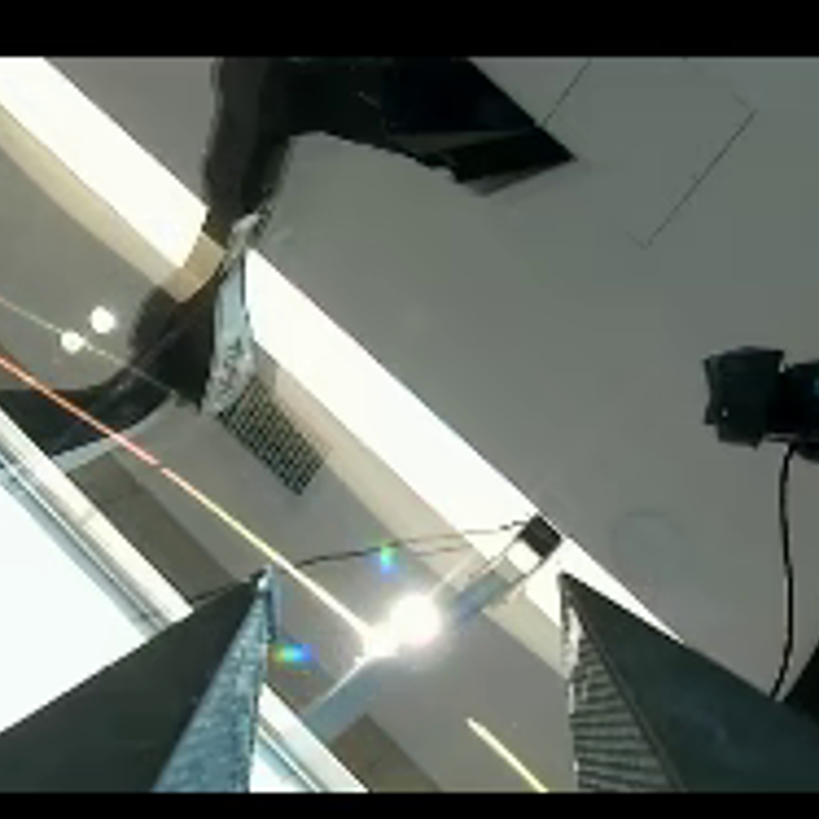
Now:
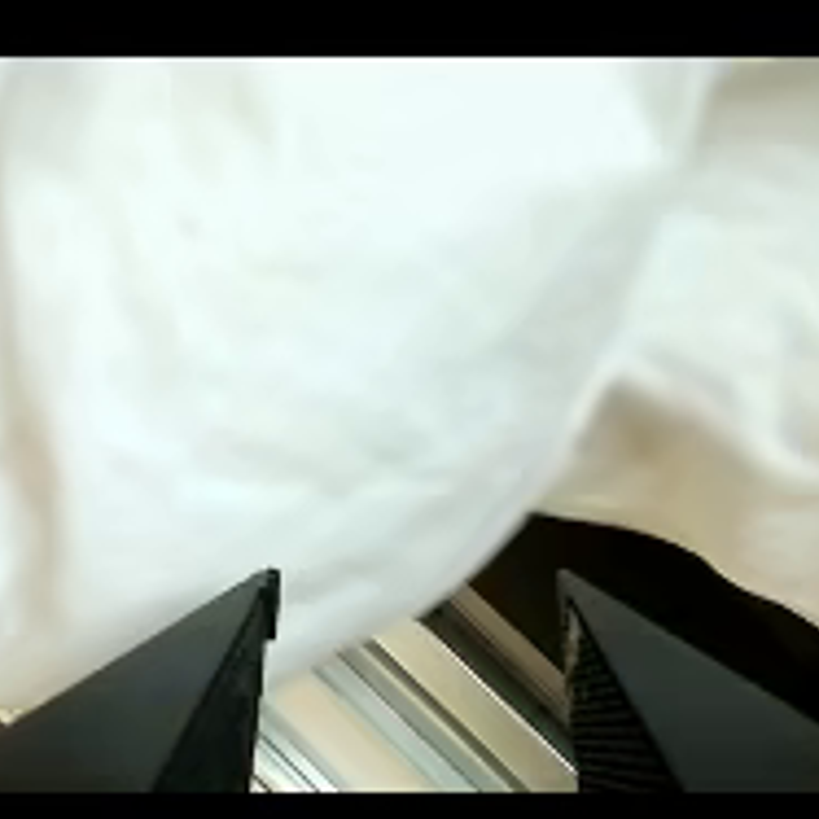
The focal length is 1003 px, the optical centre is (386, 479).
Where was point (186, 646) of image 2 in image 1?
on the gripper
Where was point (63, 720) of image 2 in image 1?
on the gripper
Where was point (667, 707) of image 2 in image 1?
on the gripper
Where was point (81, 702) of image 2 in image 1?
on the gripper
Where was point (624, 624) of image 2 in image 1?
on the gripper
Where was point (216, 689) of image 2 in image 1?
on the gripper
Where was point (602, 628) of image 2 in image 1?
on the gripper
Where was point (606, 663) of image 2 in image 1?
on the gripper
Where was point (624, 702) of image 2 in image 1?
on the gripper
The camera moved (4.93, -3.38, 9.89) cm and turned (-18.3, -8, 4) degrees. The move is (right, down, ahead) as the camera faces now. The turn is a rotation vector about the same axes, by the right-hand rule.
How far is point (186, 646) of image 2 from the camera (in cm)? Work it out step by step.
Match in image 1: it moves with the camera, so can't triangulate
Depth ≈ 13.6 cm
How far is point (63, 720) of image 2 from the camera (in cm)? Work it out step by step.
Match in image 1: it moves with the camera, so can't triangulate
Depth ≈ 11.3 cm
